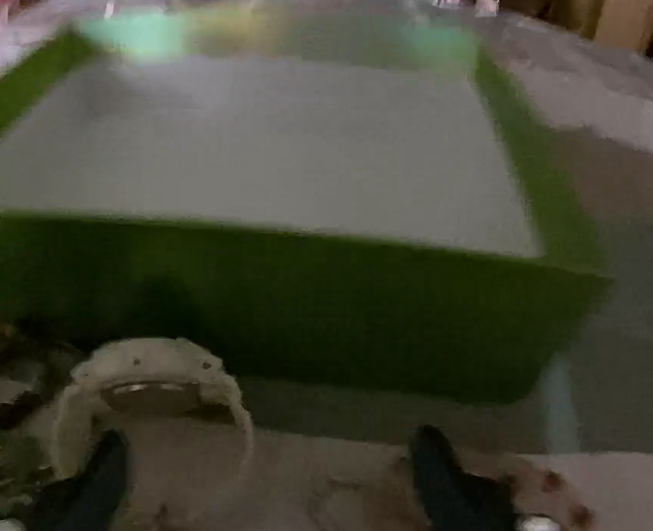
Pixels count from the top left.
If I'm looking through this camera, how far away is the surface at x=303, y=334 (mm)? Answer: Depth: 152 millimetres.
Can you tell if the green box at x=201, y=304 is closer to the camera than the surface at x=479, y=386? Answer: yes
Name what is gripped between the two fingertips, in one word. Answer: Nothing
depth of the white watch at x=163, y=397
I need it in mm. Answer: Maybe 157 millimetres.
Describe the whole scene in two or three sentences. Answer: A large green box with a pale grey inside dominates a dim, blurry view. A white watch stands in front of it, near the two dark gripper fingertips, with other small, indistinct items at the lower edges.
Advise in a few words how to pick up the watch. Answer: Grip its band gently, avoiding the face.
